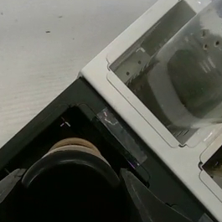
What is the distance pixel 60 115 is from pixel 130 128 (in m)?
0.047

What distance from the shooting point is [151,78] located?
0.210m

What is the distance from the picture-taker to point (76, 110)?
219 mm

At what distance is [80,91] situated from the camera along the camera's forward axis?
0.220m

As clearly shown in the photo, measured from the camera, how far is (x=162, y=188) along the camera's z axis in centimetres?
22.1

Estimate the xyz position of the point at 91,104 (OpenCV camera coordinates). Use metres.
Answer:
(-0.013, -0.004, 0.220)

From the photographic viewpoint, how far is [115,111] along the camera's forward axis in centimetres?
22.2

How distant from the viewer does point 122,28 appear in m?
0.370

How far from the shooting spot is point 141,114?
0.733ft

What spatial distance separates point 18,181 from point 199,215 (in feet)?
0.481

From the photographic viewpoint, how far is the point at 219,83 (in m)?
0.153

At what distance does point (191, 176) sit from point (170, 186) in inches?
0.63

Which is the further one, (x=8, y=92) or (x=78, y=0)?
(x=78, y=0)

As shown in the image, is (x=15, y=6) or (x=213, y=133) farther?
(x=15, y=6)

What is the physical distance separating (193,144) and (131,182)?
0.376ft

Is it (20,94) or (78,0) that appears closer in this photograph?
(20,94)

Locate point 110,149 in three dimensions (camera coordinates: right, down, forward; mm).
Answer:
(-1, 26, 221)
